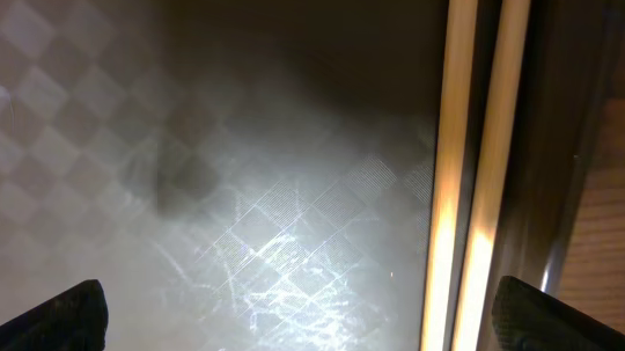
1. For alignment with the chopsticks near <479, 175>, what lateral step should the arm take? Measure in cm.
Estimate: 5.3 centimetres right.
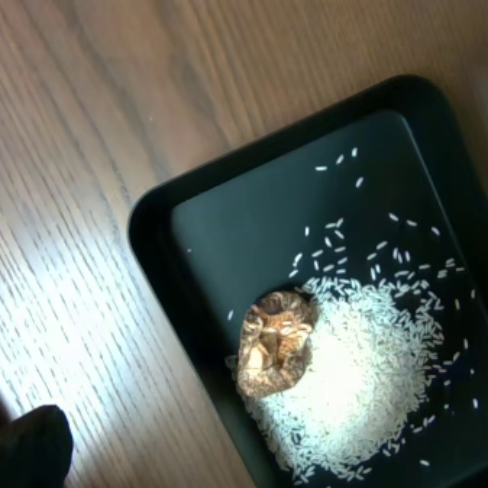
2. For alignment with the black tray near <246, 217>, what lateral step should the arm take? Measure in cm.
Estimate: 2.7 centimetres left.
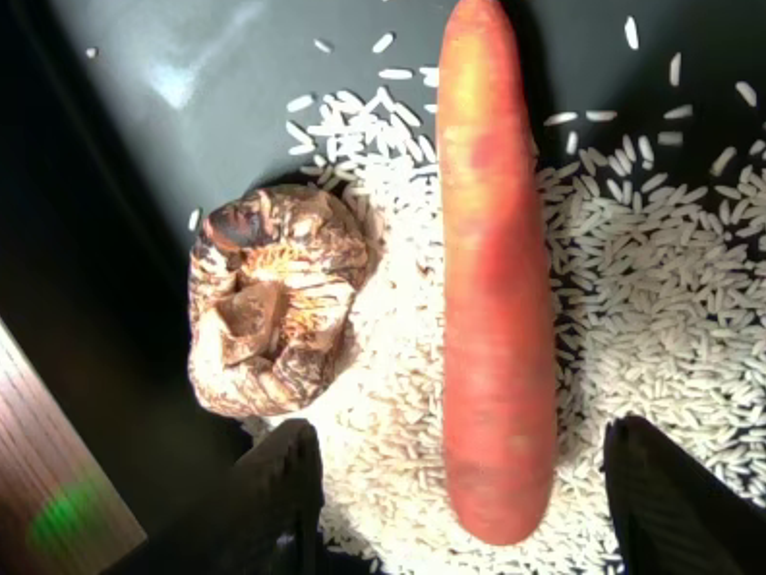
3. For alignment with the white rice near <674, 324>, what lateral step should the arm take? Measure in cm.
Estimate: 5.5 centimetres right.
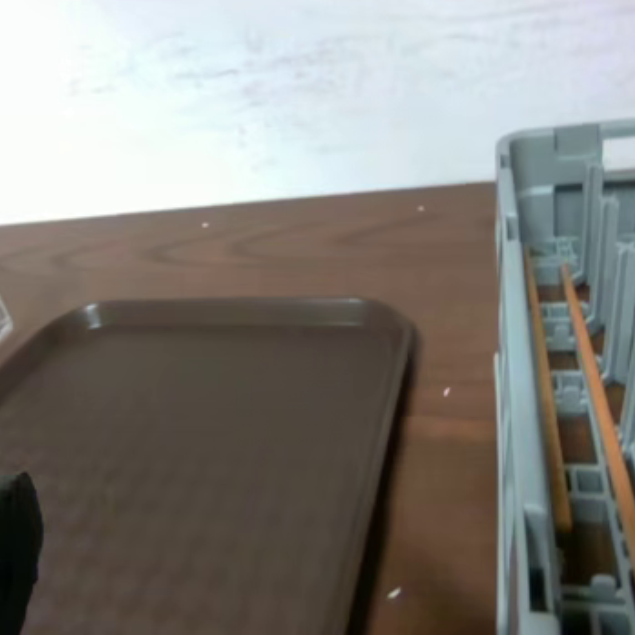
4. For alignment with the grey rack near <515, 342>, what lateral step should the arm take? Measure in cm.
Estimate: 6.5 centimetres right.
